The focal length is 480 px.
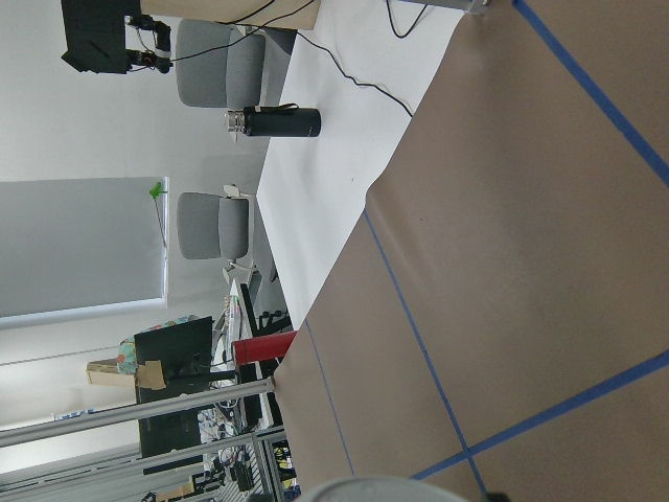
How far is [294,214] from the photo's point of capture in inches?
56.28

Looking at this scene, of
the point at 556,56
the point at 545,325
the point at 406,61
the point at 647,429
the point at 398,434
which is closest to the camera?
the point at 647,429

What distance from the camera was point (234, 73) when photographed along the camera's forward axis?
248.6 cm

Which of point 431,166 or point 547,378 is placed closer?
point 547,378

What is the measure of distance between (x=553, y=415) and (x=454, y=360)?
15.7 centimetres

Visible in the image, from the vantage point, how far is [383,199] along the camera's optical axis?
745 millimetres

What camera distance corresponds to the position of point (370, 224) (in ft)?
2.61

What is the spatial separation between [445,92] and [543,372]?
340mm

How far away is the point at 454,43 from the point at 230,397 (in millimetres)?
1106

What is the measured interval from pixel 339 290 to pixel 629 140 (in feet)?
2.03

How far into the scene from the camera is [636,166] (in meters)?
0.39

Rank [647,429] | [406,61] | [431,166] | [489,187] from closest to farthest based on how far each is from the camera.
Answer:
[647,429]
[489,187]
[431,166]
[406,61]

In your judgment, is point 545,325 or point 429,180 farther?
point 429,180

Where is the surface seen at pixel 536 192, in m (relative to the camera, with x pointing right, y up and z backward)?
(0.198, 0.056, -0.477)

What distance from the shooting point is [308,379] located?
3.746 feet

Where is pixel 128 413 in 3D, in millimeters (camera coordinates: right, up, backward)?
(-529, -418, -1231)

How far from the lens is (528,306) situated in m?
0.50

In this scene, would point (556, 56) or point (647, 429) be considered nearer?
point (647, 429)

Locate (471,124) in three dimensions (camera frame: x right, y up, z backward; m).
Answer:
(0.155, 0.142, -0.552)

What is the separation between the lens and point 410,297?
0.71 meters

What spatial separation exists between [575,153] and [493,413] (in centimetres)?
31.0

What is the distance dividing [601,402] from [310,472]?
91.1 cm

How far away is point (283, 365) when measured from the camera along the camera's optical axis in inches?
51.94
